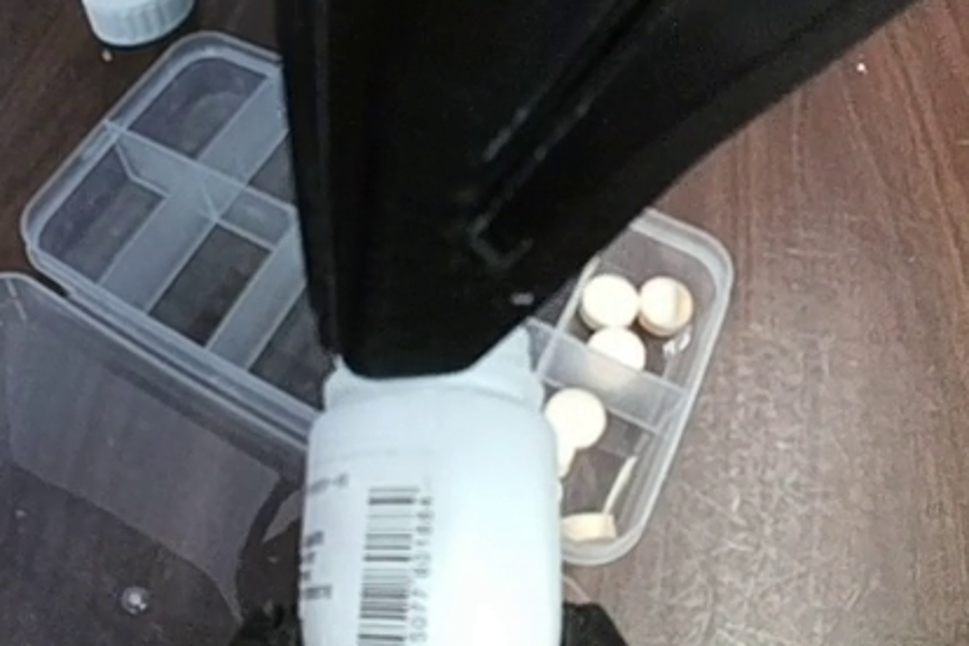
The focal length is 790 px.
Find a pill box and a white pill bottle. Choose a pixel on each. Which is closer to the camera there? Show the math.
Pill box: pixel (57, 492), depth ≈ 13.2 cm
White pill bottle: pixel (431, 600), depth ≈ 7.5 cm
Comparison: 7.5 < 13.2
Closer to the camera: white pill bottle
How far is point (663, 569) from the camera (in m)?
0.126
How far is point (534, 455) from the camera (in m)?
0.089
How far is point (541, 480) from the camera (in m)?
0.088
